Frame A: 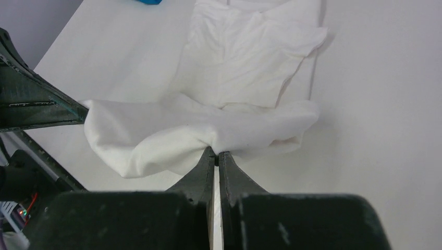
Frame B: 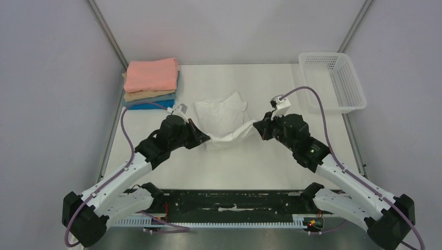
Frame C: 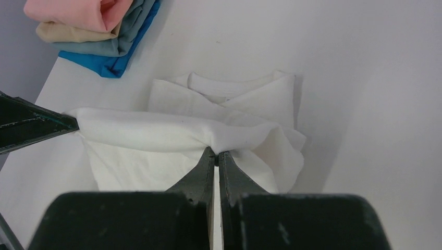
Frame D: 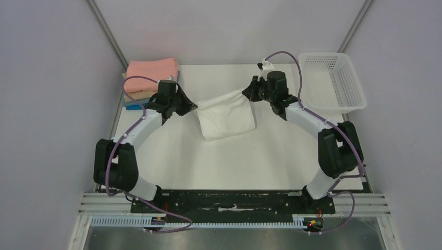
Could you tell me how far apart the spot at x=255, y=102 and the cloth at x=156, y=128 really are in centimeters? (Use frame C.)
17.9 centimeters
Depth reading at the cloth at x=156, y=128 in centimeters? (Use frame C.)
17.6 centimeters
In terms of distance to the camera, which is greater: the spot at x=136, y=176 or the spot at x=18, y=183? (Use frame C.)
the spot at x=18, y=183
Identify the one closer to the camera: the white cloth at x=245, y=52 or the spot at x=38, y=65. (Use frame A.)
the white cloth at x=245, y=52
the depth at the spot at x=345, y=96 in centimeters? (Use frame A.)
31.6 centimeters
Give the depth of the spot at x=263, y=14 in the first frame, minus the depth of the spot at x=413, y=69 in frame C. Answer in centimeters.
15.2 centimeters
